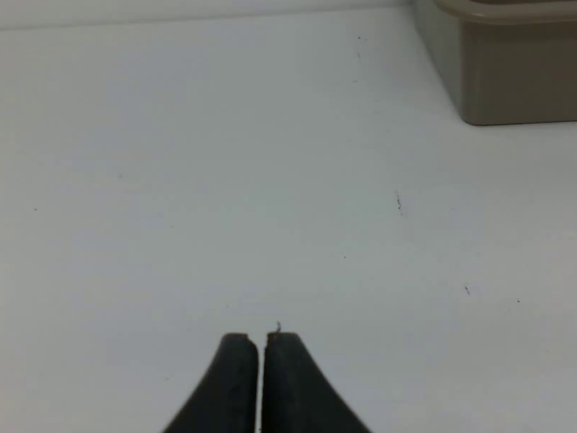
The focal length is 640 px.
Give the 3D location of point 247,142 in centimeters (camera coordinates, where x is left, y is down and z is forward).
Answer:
(2.6, -4.8, 41.7)

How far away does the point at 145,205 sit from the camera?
371 mm

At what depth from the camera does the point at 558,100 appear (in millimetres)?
400

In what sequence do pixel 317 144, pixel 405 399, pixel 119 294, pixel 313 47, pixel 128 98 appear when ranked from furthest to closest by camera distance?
pixel 313 47 > pixel 128 98 > pixel 317 144 > pixel 119 294 > pixel 405 399

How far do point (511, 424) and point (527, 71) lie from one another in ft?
0.68

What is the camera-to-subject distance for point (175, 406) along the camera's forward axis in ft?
0.89

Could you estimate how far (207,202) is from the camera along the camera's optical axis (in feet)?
1.22

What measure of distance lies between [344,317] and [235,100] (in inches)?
8.24

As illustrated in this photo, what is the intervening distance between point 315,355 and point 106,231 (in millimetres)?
141

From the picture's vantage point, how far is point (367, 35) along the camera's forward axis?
525 millimetres

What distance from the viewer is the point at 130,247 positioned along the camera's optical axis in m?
0.34

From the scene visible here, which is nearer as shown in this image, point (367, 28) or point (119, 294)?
point (119, 294)

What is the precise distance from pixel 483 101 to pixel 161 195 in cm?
20.3

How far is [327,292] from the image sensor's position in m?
0.32

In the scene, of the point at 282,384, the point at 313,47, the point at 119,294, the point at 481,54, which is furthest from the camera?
the point at 313,47

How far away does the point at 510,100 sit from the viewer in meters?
0.40

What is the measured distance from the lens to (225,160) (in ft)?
1.32

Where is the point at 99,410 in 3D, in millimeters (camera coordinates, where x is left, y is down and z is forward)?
(81, 83, 271)

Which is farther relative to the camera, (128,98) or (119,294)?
(128,98)

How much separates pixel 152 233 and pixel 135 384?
0.10 m

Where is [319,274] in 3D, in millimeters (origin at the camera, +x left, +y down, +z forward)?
(-16, 30, 328)

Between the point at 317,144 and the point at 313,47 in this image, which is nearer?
the point at 317,144

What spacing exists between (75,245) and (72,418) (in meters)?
0.11
